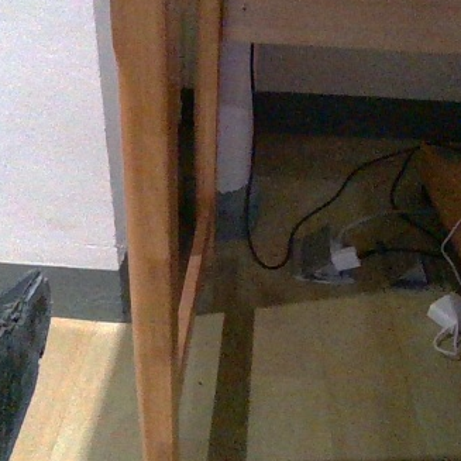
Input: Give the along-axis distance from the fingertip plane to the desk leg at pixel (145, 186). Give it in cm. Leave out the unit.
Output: 28.7
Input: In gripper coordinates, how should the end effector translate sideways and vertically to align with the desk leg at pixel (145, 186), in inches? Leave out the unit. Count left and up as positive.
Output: 2.6, -5.8
